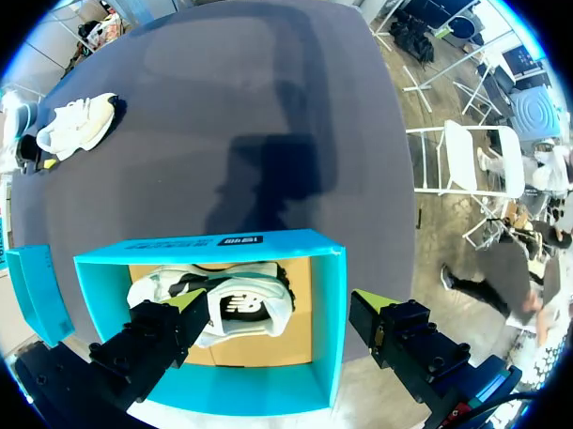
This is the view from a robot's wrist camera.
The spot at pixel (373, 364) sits 126.8 centimetres from the camera.
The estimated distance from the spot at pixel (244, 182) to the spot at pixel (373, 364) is 188.5 centimetres.
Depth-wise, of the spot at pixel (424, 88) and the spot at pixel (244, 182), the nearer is the spot at pixel (244, 182).
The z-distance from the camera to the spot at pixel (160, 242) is 26.1 centimetres.
